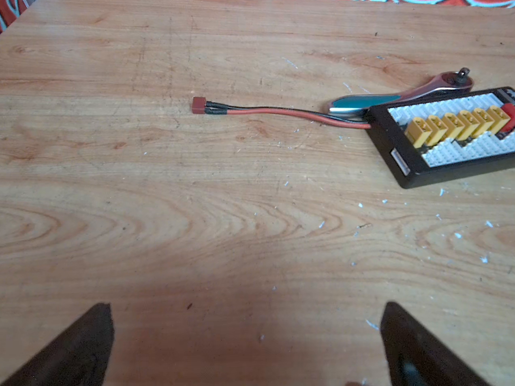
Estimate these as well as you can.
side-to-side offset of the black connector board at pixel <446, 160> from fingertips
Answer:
Around 14.5 cm to the right.
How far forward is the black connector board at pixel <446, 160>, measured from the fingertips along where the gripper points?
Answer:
About 11.2 cm along the axis.
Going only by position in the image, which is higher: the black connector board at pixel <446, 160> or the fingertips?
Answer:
In the image, the black connector board at pixel <446, 160> appears higher than the fingertips.
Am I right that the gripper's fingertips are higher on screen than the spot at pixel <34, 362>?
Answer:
Yes.
